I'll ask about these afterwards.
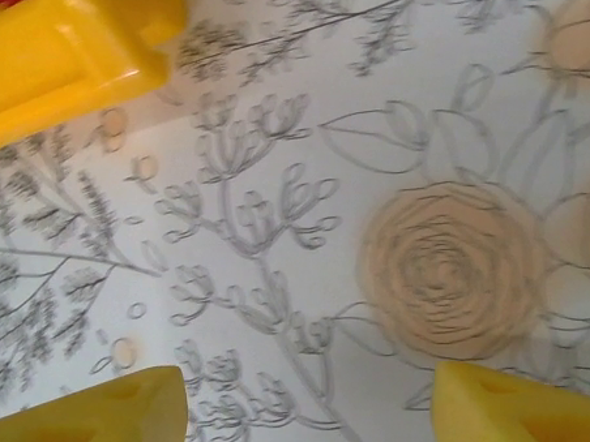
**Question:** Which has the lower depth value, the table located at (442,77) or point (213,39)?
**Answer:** the table located at (442,77)

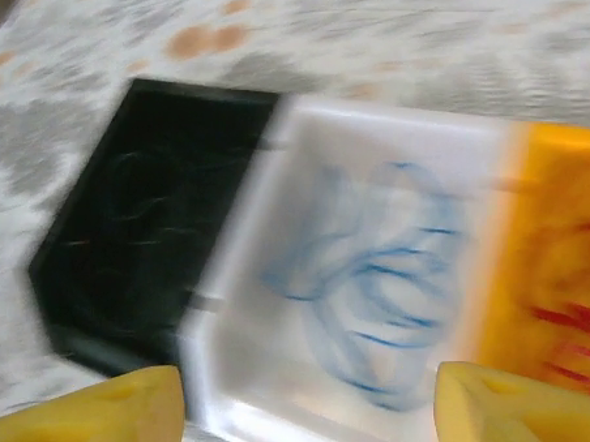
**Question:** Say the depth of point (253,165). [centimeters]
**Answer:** Roughly 27.0 cm.

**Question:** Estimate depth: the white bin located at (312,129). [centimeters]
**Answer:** The camera is 28.1 cm from the white bin located at (312,129).

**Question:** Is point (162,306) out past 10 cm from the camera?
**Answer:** yep

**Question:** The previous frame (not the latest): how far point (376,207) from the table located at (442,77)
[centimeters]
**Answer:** 3.2 cm or so.

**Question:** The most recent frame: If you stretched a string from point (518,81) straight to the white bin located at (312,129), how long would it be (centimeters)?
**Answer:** 15.0 cm or so.

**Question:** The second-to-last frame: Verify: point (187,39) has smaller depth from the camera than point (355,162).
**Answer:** nope

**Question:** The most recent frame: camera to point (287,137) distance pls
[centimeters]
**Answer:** Around 27.0 cm.

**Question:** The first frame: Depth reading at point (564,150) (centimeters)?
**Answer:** Looks like 9.9 cm.

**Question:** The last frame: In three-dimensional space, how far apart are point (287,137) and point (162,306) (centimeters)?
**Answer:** About 11.7 cm, straight-line.

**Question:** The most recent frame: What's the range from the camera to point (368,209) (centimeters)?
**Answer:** 32.1 cm from the camera.

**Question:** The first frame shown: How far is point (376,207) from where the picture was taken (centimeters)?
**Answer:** 11.7 cm.

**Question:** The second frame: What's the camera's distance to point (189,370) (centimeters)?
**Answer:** I'd estimate 25.0 cm.

